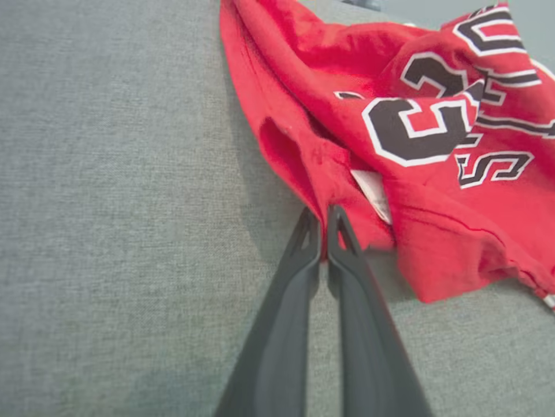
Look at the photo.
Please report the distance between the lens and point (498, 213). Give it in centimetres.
17 centimetres
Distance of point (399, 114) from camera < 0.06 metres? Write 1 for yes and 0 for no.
0
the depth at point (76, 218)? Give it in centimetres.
14 centimetres
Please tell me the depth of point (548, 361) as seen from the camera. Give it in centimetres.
15 centimetres
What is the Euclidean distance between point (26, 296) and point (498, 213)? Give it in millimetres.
254 millimetres
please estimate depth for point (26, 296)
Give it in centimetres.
13 centimetres
